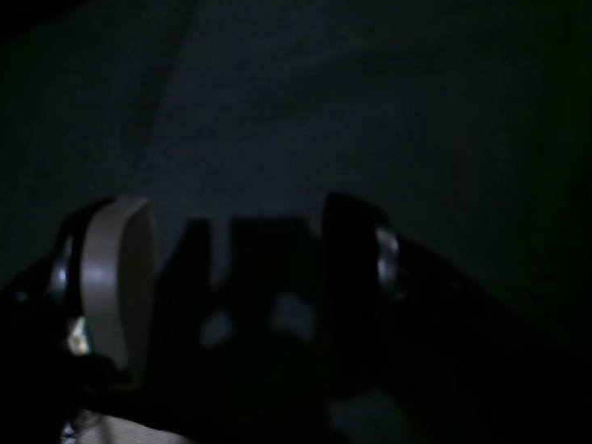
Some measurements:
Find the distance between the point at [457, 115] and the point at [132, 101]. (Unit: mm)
197

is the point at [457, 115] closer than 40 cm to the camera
Yes

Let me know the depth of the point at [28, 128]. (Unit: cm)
24.0

